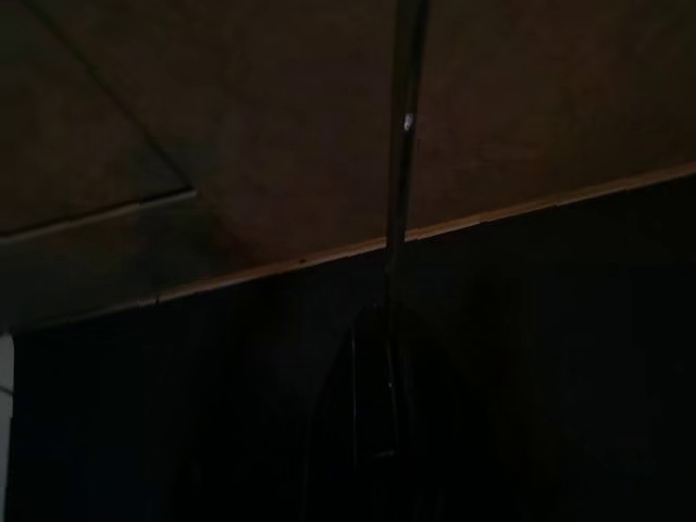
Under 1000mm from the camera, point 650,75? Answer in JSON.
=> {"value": true}
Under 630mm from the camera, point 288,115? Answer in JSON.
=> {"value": true}
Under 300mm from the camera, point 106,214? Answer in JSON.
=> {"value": false}
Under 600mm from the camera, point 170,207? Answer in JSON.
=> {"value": true}
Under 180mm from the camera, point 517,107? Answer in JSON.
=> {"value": false}
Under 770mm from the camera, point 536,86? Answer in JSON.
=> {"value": true}
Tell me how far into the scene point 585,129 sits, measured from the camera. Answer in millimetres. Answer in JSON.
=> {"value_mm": 506}
